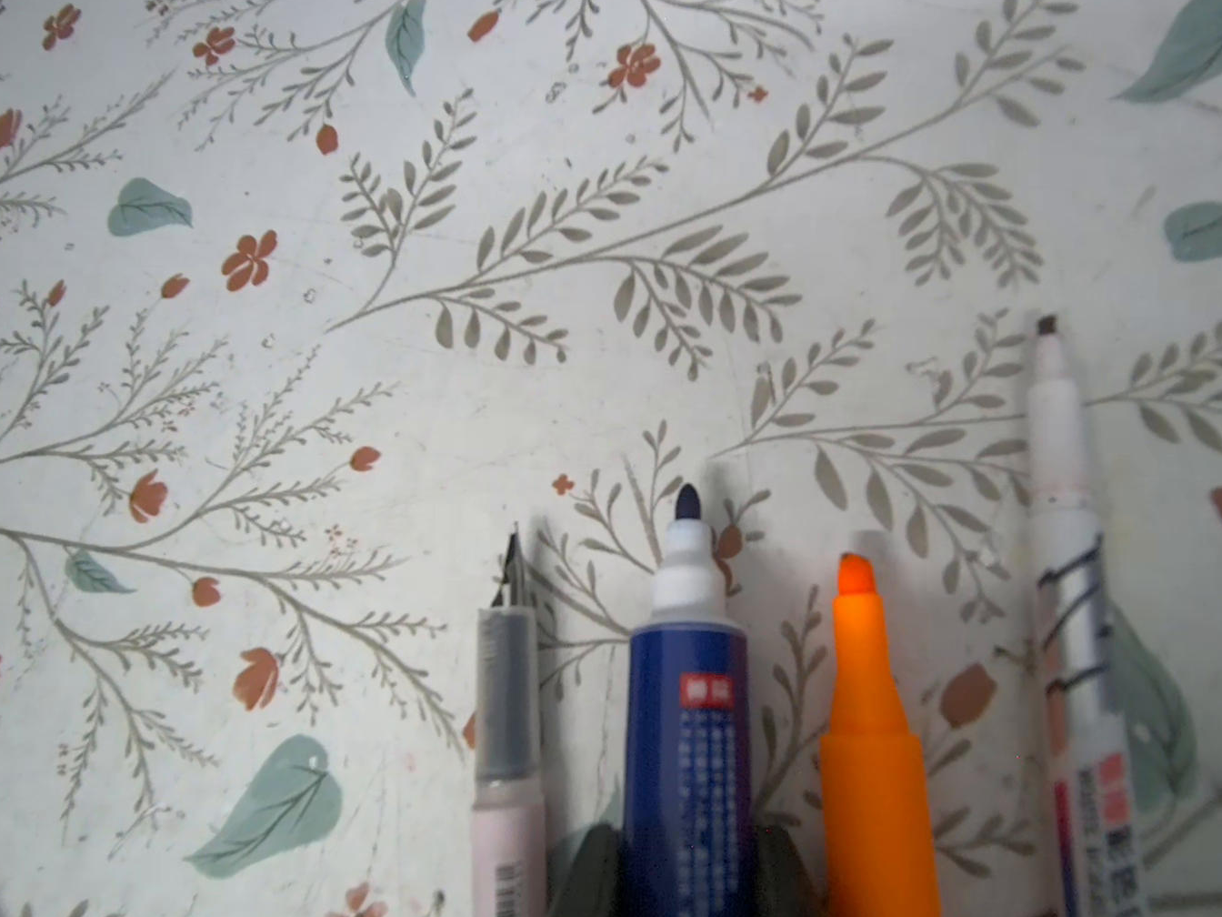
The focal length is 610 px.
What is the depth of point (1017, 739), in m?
0.094
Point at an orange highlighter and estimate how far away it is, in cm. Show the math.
Pixel: (876, 737)
Edges: (824, 822), (930, 810)
Span in the image = sqrt((930 - 824)^2 + (822 - 810)^2) = 107 px
Actual span: about 1.5 cm
Depth = focal length * actual span / span in the image = 610 * 1.5 / 107 = 8.6 cm
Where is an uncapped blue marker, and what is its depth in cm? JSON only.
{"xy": [685, 699], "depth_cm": 9.0}
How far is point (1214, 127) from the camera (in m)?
0.112
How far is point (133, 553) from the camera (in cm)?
14.1
